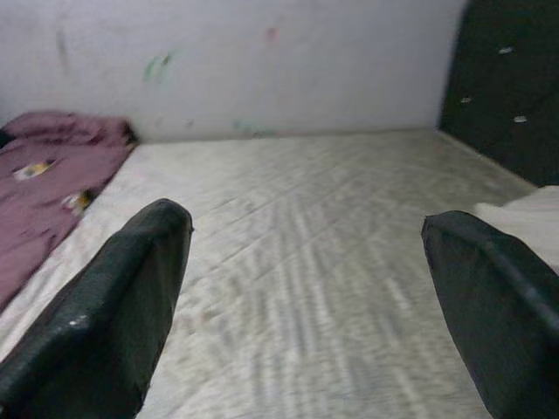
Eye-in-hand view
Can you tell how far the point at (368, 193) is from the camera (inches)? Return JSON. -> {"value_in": 40.9}
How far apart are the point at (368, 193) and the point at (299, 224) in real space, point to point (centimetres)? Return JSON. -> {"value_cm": 26.7}
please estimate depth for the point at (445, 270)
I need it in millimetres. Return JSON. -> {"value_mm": 92}
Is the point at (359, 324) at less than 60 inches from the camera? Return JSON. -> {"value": true}
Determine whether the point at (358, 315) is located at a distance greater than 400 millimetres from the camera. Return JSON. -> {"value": true}
